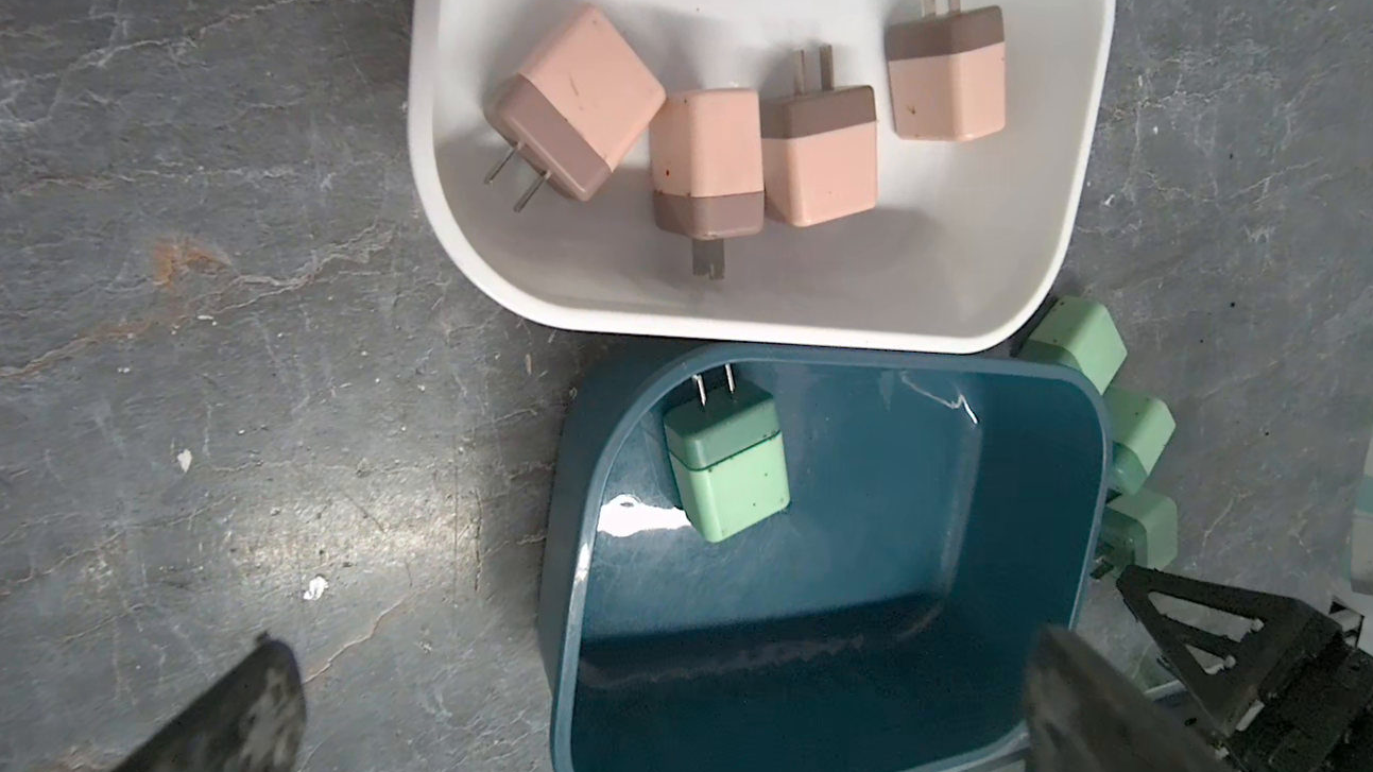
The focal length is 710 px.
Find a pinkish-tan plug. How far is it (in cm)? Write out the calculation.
Location: (578, 103)
Edge pixels: (516, 73), (618, 164)
Size in the image = √((618 - 516)² + (164 - 73)²) = 137 px
Physical size ≈ 4.1 cm
Depth = focal length × physical size / size in the image = 710 × 4.1 / 137 = 21.2 cm
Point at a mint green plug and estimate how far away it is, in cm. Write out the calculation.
Location: (726, 448)
Edge pixels: (713, 393), (747, 528)
Size in the image = √((747 - 713)² + (528 - 393)²) = 139 px
Physical size ≈ 5.2 cm
Depth = focal length × physical size / size in the image = 710 × 5.2 / 139 = 26.6 cm
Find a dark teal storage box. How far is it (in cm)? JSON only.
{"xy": [790, 666], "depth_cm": 32.4}
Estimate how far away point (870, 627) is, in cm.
35.1
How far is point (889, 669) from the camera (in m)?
0.338
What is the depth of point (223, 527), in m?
0.230
